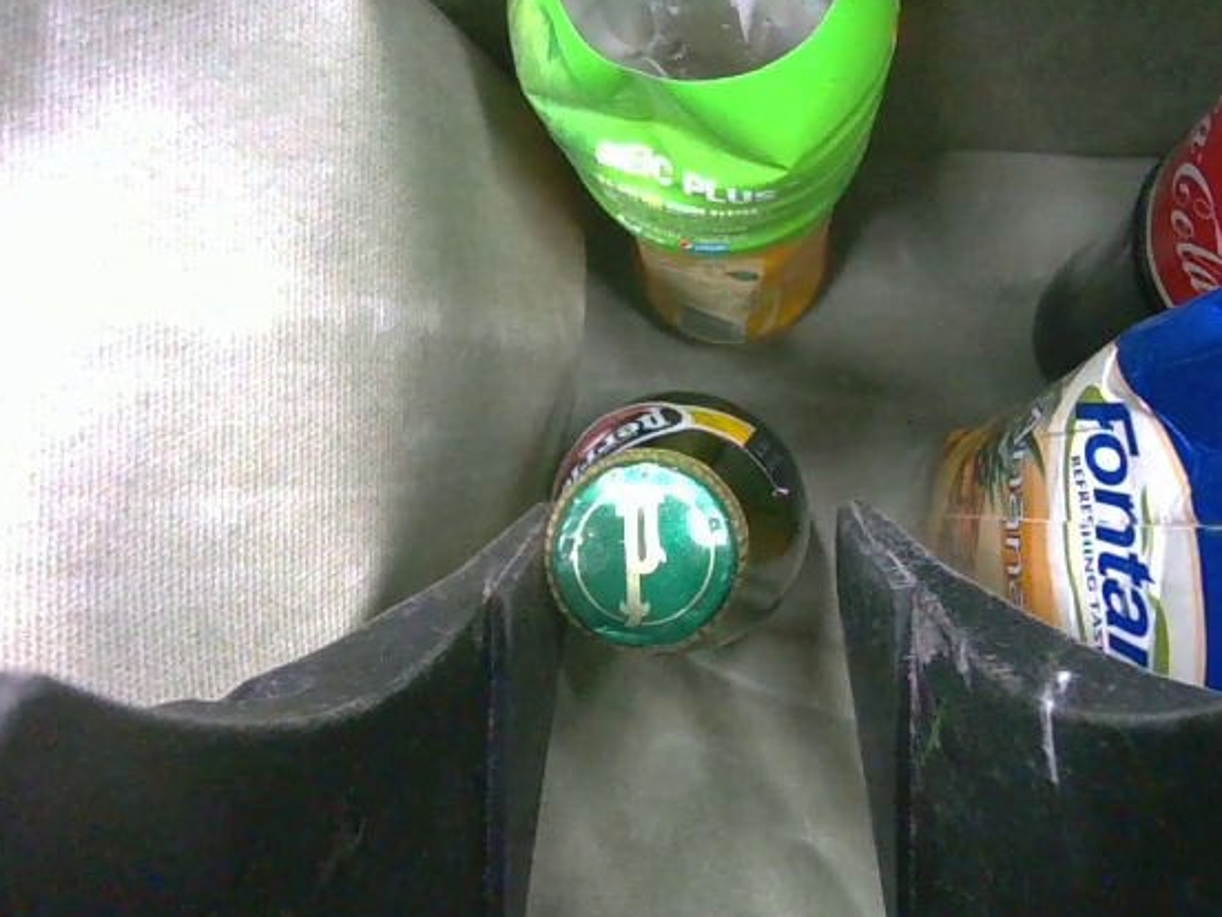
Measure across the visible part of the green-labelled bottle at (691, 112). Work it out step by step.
True size: about 5.7 cm
Opposite edges: (536, 112), (877, 112)
Apparent size = 877 - 536 = 341 px
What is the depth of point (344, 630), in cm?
14.7
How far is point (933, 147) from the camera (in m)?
0.298
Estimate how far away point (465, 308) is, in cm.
17.4
